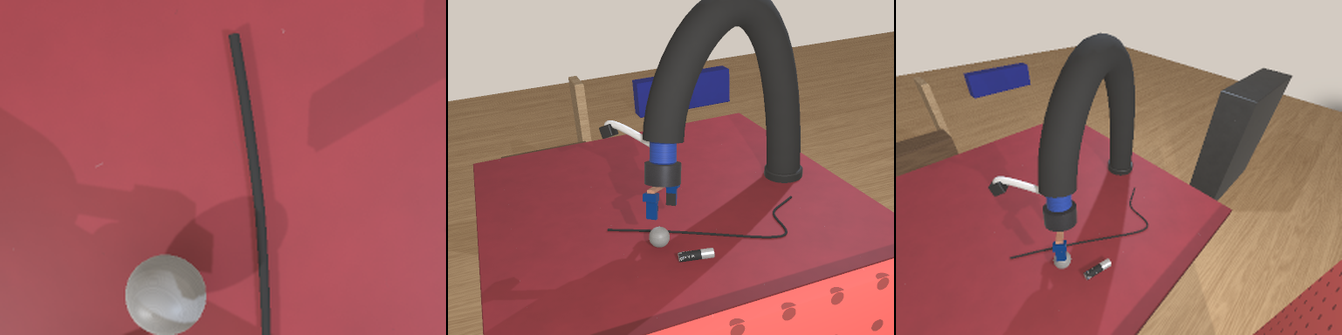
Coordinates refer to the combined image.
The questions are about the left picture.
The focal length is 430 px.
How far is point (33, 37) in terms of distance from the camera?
0.204 m

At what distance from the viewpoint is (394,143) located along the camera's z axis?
19.0 centimetres

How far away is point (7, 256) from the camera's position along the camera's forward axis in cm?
23.4

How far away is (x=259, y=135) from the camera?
7.82 inches

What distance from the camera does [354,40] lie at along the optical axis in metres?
0.184

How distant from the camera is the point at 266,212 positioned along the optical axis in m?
0.205

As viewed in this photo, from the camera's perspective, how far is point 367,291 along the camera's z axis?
8.07 inches
